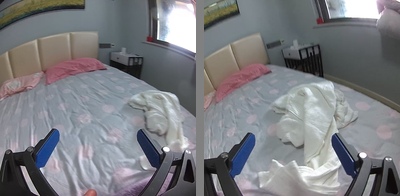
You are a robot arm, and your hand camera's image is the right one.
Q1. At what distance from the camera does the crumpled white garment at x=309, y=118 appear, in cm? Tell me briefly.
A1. The camera sees the crumpled white garment at x=309, y=118 at a depth of 34.0 cm.

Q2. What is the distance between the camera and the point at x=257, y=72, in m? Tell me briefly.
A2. The point at x=257, y=72 has a depth from the camera of 1.055 m.

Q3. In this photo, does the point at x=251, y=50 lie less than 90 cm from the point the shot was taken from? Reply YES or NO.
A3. NO

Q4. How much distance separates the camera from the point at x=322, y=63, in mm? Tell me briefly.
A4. Along the camera's viewing axis, the point at x=322, y=63 is 1626 mm out.

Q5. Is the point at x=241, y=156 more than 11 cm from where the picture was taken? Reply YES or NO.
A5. NO

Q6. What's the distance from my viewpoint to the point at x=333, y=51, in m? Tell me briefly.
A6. From the lens, the point at x=333, y=51 is about 1.321 m away.

